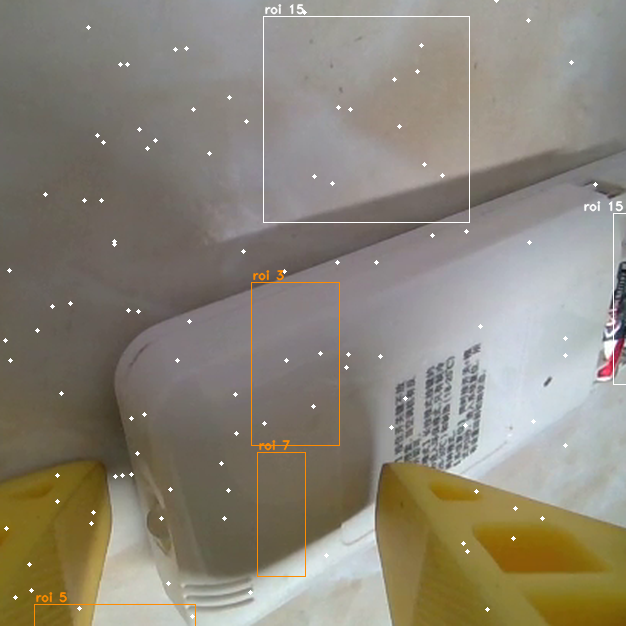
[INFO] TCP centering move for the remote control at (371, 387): 19 millimeters to the right / 18 millimeters up
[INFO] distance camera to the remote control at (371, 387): 88 millimeters
